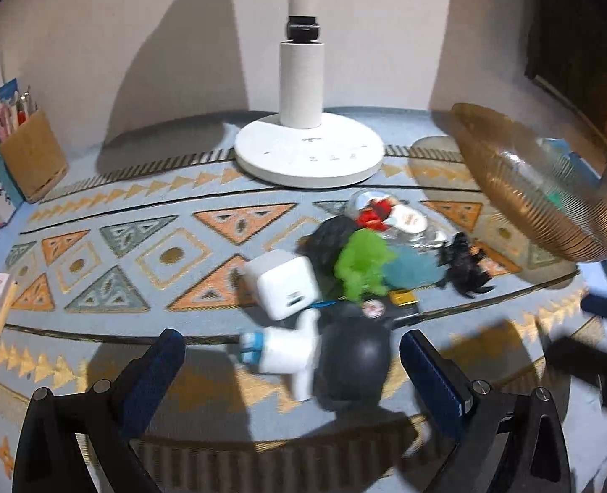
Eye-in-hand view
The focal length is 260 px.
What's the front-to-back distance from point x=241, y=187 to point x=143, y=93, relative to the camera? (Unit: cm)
3.9 centimeters
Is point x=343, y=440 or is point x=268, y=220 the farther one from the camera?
Point x=268, y=220
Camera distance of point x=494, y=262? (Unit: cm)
17.5 centimeters
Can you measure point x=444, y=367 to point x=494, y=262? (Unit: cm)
15.3 centimeters
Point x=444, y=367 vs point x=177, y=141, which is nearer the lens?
Point x=444, y=367
